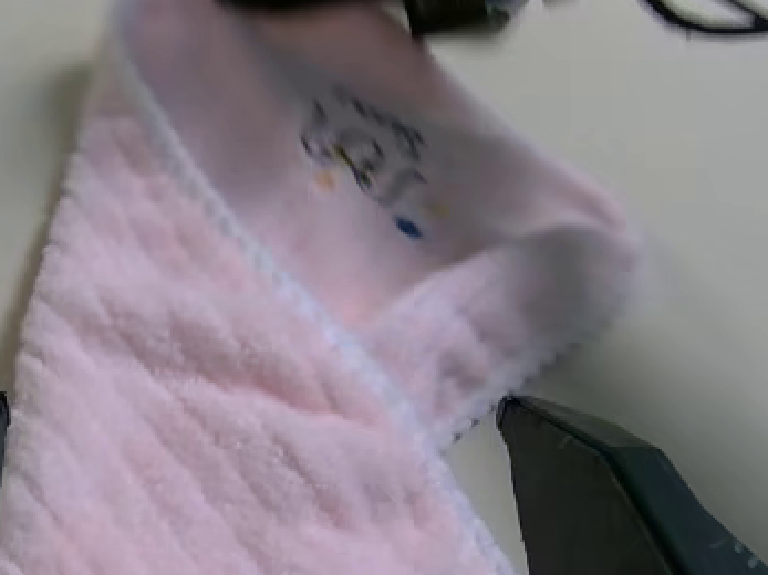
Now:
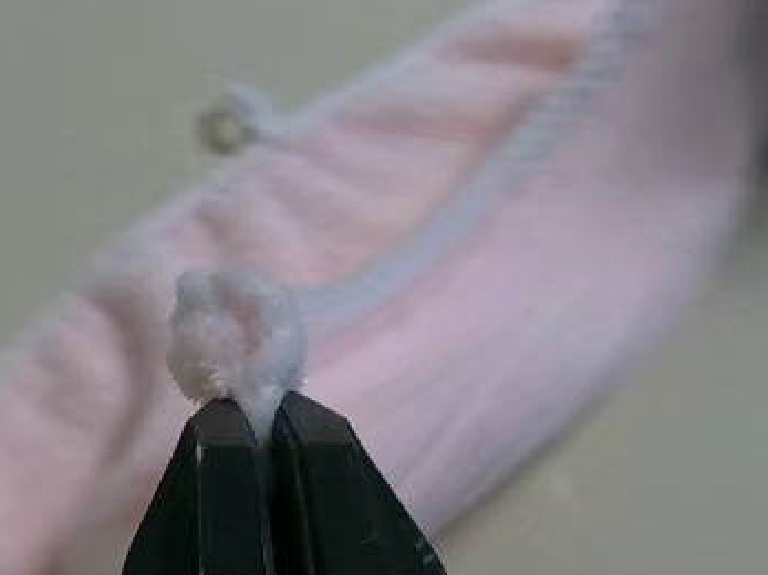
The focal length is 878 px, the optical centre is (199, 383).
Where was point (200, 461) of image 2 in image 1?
on the gripper
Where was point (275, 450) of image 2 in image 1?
on the gripper
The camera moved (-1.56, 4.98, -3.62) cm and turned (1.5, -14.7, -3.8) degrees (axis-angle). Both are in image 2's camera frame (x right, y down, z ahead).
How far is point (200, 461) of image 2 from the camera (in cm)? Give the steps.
In image 1: it moves with the camera, so can't triangulate
Depth: about 10.5 cm
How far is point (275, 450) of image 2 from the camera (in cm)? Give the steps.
In image 1: it moves with the camera, so can't triangulate
Depth: about 11.5 cm
